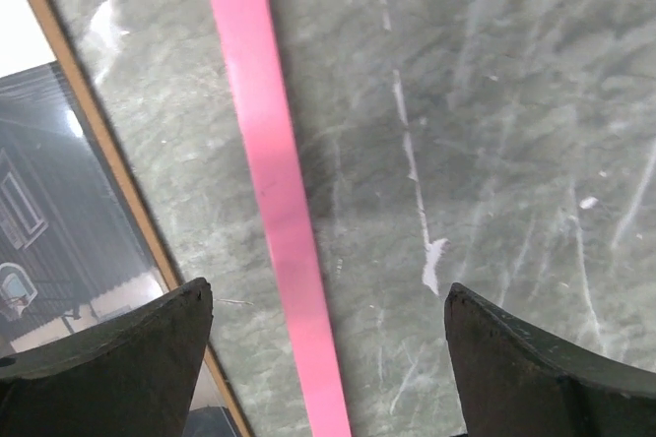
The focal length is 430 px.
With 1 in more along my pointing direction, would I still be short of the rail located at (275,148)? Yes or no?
yes
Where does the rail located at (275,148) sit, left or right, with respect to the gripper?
left
